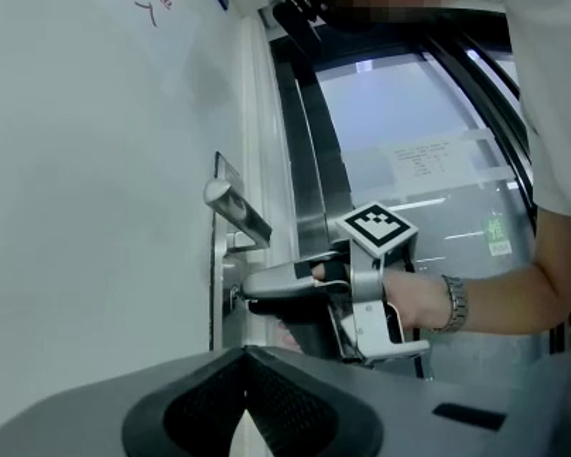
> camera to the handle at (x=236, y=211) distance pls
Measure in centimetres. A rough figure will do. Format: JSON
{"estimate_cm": 17}
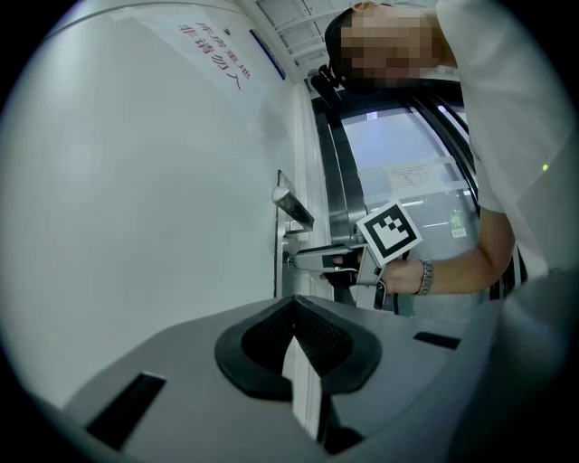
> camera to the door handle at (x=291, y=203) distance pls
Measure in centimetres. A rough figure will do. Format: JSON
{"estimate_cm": 17}
